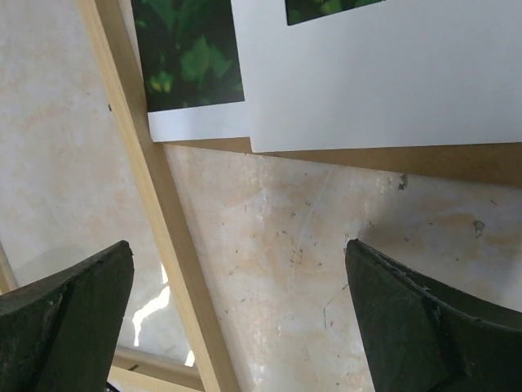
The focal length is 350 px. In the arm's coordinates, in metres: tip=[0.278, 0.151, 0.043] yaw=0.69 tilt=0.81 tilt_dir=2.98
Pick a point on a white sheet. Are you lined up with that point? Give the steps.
White sheet: pixel (399, 73)
Going straight down, the gripper lands at: (277, 224)
Gap right in the image: about 0.050 m
Gap up in the image: about 0.069 m
Image right, in the arm's axes = (cos(yaw), sin(yaw)) = (cos(0.69), sin(0.69)) = (0.771, 0.637)
Image up, in the arm's axes = (-sin(yaw), cos(yaw)) = (-0.637, 0.771)
Move = gap right * image right + gap up * image up = 0.050 * (0.771, 0.637) + 0.069 * (-0.637, 0.771) = (-0.005, 0.085) m
New position = tip + move = (0.278, 0.151) + (-0.005, 0.085) = (0.273, 0.236) m
Length of the move = sqrt((-0.005)^2 + 0.085^2) = 0.085 m
Lined up (within 0.02 m)? 0.085 >= 0.02, so no
